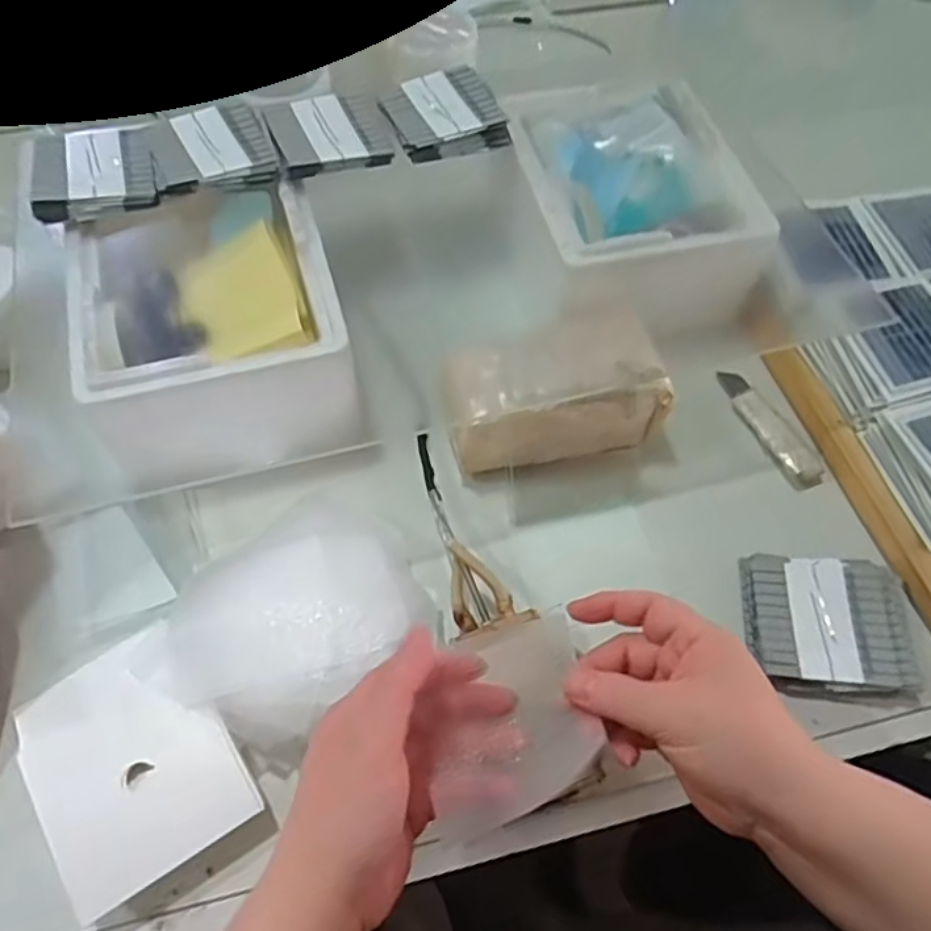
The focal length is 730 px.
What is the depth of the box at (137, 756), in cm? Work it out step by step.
Opposite edges: (45, 841), (224, 725)
Actual size across the line of sight ≈ 11.7 cm
Apparent size = √((224 - 45)² + (841 - 725)²) = 213 px
Distance = focal length · actual size / apparent size = 730 · 11.7 / 213 = 40.1 cm
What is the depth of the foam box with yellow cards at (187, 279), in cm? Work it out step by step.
Opposite edges: (181, 197), (246, 474)
Actual size across the line of sight ≈ 20.0 cm
Apparent size = √((246 - 181)² + (474 - 197)²) = 285 px
Distance = focal length · actual size / apparent size = 730 · 20.0 / 285 = 51.2 cm
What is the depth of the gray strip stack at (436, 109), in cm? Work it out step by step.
Opposite edges: (391, 126), (498, 102)
Actual size across the line of sight ≈ 8.4 cm
Apparent size = √((498 - 391)² + (126 - 102)²) = 110 px
Distance = focal length · actual size / apparent size = 730 · 8.4 / 110 = 55.7 cm
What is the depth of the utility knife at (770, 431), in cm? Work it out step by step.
Opposite edges: (725, 371), (814, 487)
Actual size across the line of sight ≈ 11.0 cm
Apparent size = √((814 - 725)² + (487 - 371)²) = 146 px
Distance = focal length · actual size / apparent size = 730 · 11.0 / 146 = 55.0 cm
